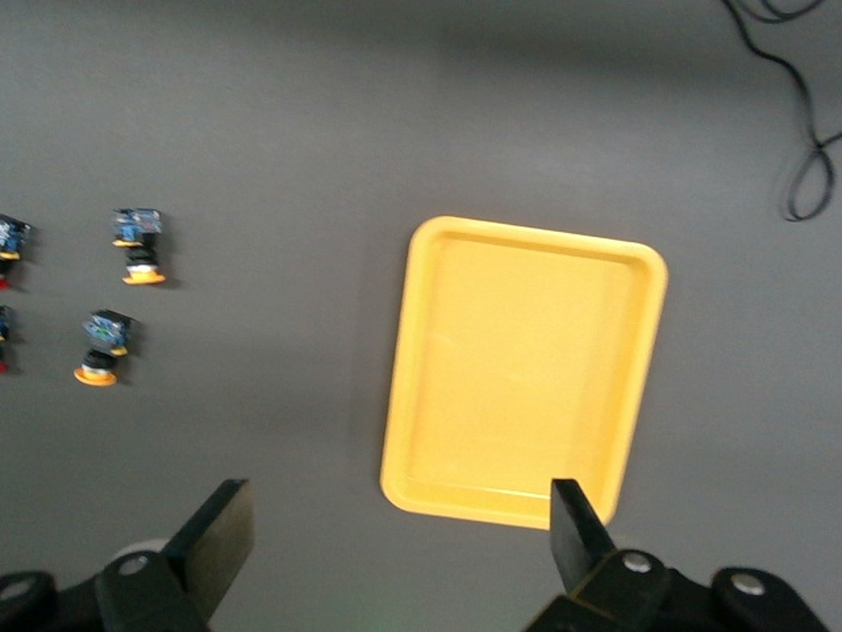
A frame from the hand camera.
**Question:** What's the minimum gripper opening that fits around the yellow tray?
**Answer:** 27.1cm

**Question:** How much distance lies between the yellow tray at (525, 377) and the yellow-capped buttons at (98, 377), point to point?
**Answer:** 47.9cm

